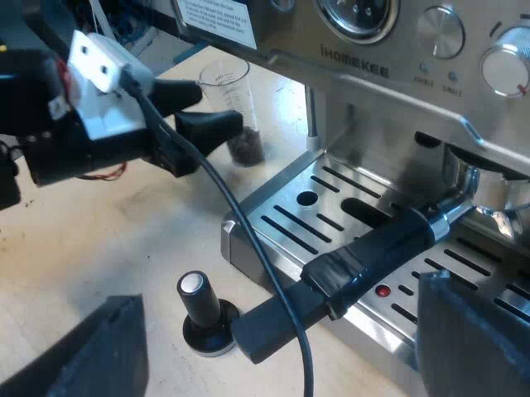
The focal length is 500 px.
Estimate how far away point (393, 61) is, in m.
0.21
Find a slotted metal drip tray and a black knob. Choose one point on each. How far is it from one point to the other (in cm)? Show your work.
Slotted metal drip tray: at (332, 203), depth: about 43.9 cm
Black knob: at (207, 332), depth: about 41.0 cm
Gap in the image plane: about 14.9 cm
Depth gap = 43.9 - 41.0 = 2.9 cm
Total distance = sqrt(gap in the image plane^2 + depth gap^2) = sqrt(14.9^2 + 2.9^2) = 15.2 cm
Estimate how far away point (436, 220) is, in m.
0.28
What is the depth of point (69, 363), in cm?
7.9
